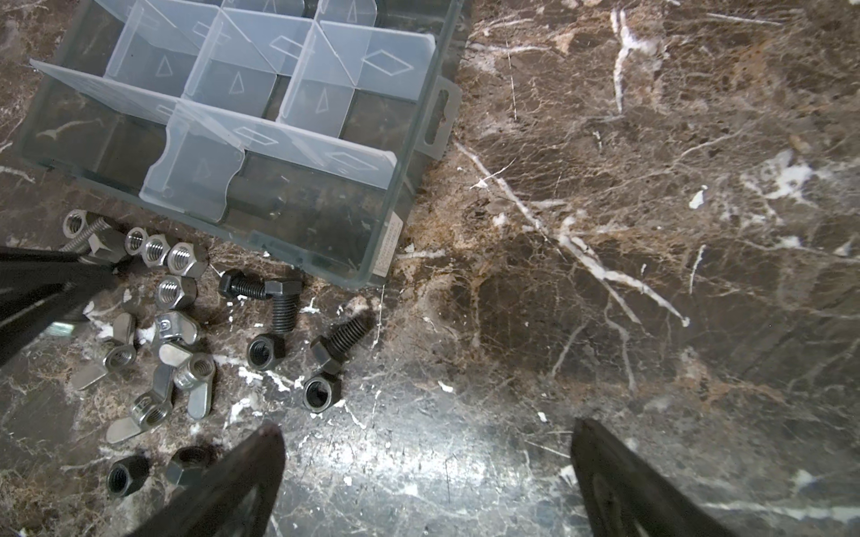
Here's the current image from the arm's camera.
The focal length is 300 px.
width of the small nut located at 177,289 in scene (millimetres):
28
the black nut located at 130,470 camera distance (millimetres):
208
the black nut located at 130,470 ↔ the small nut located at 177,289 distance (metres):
0.119
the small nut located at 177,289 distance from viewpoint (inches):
8.7
